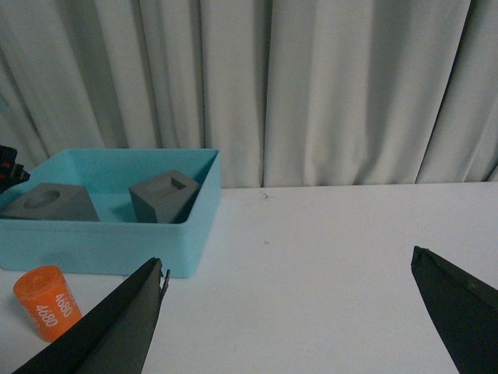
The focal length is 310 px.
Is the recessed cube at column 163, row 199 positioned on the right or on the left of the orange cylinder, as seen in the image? Right.
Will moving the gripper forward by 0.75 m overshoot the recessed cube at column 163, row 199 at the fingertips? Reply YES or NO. YES.
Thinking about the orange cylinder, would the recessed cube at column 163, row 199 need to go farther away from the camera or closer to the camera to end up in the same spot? Closer.
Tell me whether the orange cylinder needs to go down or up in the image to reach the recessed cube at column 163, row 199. Up.
